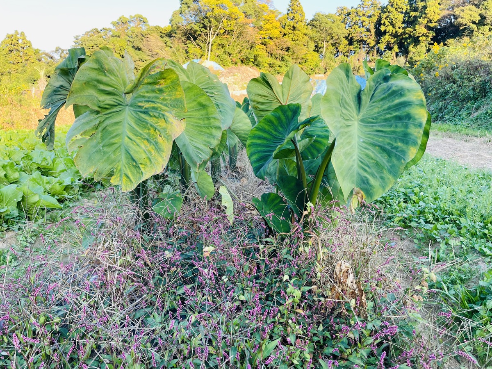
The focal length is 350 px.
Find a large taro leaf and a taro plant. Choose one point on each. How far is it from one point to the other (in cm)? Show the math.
Large taro leaf: pixel (123, 120), depth ≈ 137.4 cm
Taro plant: pixel (138, 120), depth ≈ 137.2 cm
Gap across the image ≈ 6.1 cm
Depth gap = 137.4 - 137.2 = 0.2 cm
Distance = sqrt(gap across the image^2 + depth gap^2) = sqrt(6.1^2 + 0.2^2) = 6.1 cm
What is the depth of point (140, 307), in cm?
132.7
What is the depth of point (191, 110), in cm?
146.5
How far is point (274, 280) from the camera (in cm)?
139.4
